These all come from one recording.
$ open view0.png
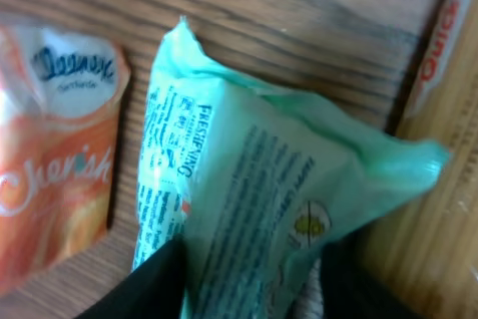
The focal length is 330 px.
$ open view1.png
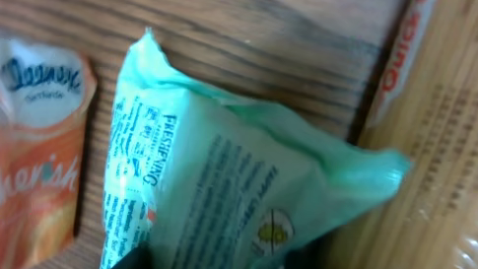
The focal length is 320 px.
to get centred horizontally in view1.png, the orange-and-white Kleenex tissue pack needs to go right.
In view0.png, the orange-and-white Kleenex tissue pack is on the left.
